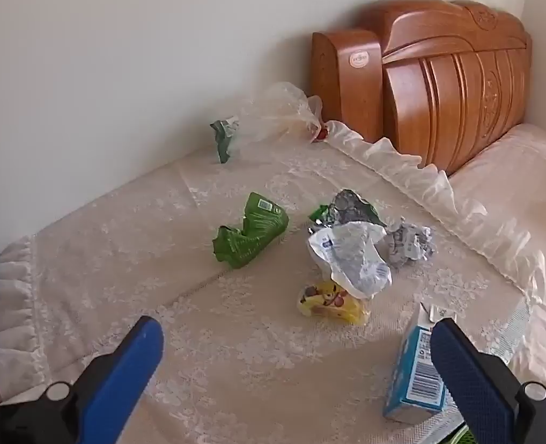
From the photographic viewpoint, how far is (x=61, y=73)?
404mm

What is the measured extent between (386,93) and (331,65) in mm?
168

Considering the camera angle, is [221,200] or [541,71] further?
[541,71]

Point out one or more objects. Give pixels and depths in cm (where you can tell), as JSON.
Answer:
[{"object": "clear plastic bag", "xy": [275, 115]}, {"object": "white crumpled bag", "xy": [351, 260], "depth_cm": 34.9}, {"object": "small green scrap", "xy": [224, 139], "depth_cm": 56.9}]

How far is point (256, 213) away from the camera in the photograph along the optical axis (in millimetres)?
438

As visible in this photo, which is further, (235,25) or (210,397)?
(235,25)

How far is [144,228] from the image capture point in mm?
484

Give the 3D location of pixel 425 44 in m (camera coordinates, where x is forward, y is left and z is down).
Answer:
(0.697, -0.382, -0.462)

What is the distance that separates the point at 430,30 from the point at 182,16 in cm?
61.9

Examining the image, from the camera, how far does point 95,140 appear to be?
50.2cm

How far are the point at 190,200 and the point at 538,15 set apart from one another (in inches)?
76.08

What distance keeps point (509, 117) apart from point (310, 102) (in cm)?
115.1

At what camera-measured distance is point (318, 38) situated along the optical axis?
0.58 meters

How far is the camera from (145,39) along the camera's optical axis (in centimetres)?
45.9

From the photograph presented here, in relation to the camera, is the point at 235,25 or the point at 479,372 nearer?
the point at 479,372

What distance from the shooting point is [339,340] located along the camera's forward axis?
0.34m

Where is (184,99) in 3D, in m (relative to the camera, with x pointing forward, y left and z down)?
(0.563, 0.164, -0.225)

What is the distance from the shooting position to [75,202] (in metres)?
0.53
